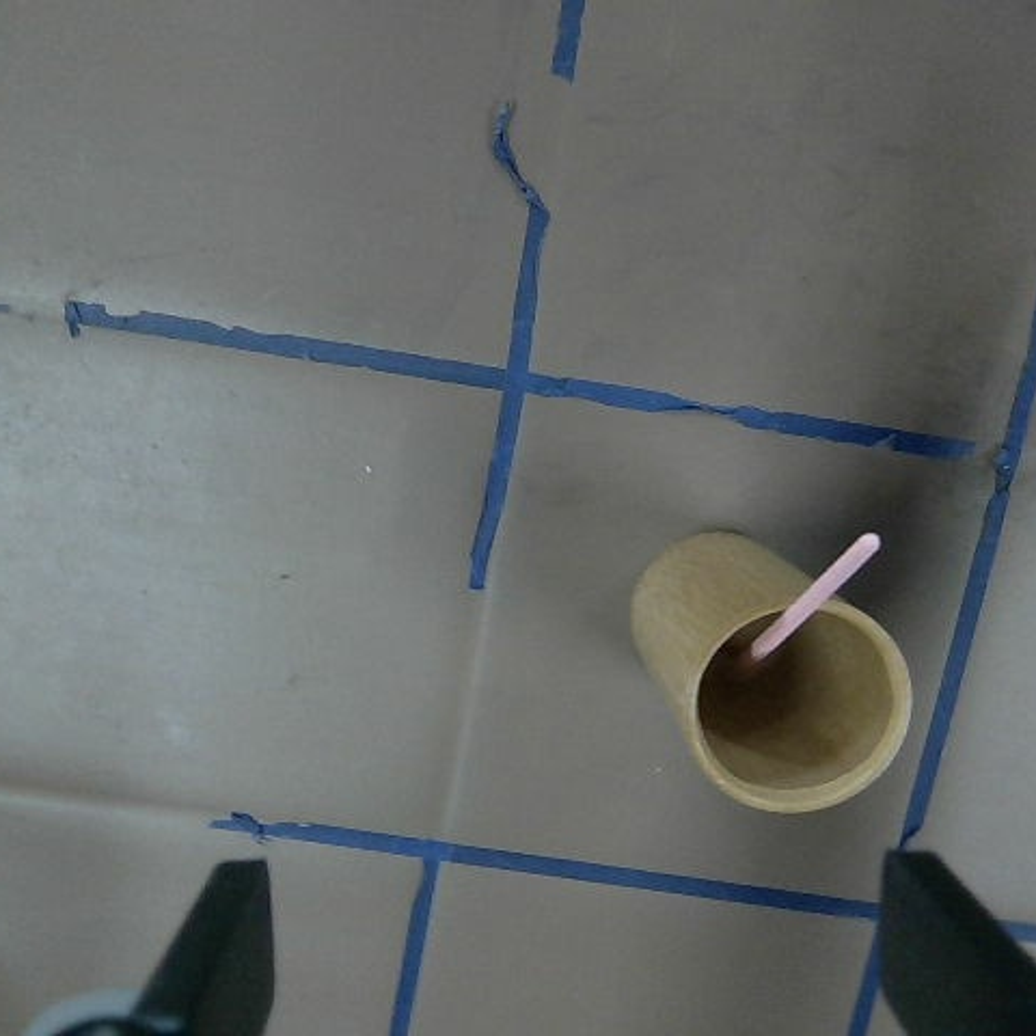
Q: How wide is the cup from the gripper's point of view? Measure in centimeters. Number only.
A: 7.4
